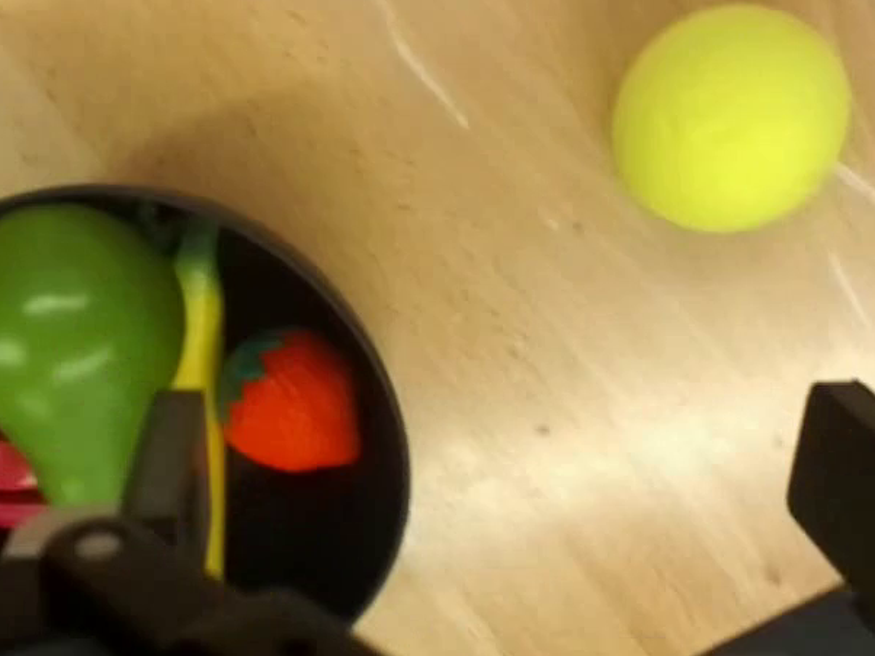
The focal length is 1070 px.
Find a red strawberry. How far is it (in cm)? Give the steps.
Position in the image: (295, 400)
Endpoints: (287, 329), (295, 472)
Span in the image = √((295 − 287)² + (472 − 329)²) = 143 px
Real span ≈ 4.5 cm
Depth = focal length × real span ÷ span in the image = 1070 × 4.5 ÷ 143 = 33.7 cm
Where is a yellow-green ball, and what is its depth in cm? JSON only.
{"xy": [730, 120], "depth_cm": 27.0}
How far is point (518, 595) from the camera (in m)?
0.405
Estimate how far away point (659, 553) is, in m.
0.394
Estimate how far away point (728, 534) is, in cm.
38.9
